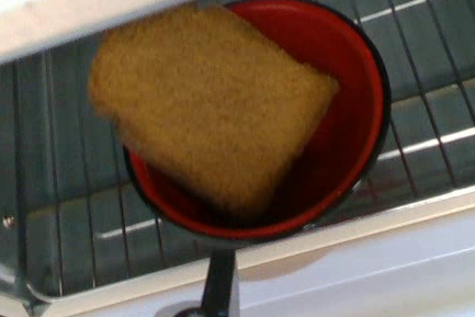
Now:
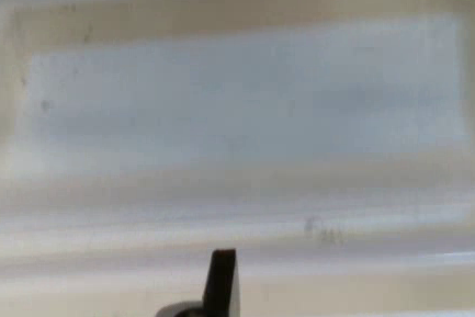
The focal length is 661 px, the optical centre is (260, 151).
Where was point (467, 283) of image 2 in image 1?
out of view
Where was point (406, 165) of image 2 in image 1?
out of view
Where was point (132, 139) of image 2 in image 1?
out of view
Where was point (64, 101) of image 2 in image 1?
out of view
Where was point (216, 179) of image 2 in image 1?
out of view
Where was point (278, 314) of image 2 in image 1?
out of view
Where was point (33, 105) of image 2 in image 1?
out of view
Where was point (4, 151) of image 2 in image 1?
out of view
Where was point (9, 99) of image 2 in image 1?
out of view
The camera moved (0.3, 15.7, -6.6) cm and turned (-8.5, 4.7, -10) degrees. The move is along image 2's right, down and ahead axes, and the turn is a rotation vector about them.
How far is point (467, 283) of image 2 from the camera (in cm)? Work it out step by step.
Same point in image 1: out of view, so can't triangulate
Depth ≈ 42.0 cm
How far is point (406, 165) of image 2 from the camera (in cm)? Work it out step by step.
Same point in image 1: out of view, so can't triangulate
Depth ≈ 44.6 cm
